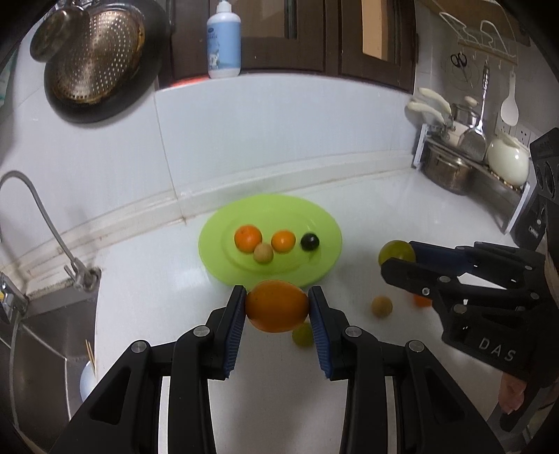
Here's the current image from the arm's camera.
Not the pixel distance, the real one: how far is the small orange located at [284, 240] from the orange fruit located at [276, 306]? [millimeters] Roughly 203 mm.
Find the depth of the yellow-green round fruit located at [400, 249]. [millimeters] I'd say 132 mm.
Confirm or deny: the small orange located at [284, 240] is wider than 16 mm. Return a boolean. true
